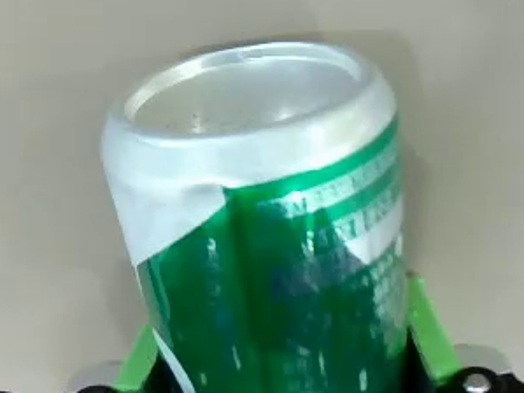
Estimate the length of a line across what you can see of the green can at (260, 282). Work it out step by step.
Physical size ≈ 4.7 cm
Edge pixels: (144, 294), (406, 267)
Size in the image = √((406 - 144)² + (294 - 267)²) = 263 px
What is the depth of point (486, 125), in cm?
13.8
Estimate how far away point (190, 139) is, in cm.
9.3
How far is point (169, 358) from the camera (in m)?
0.11
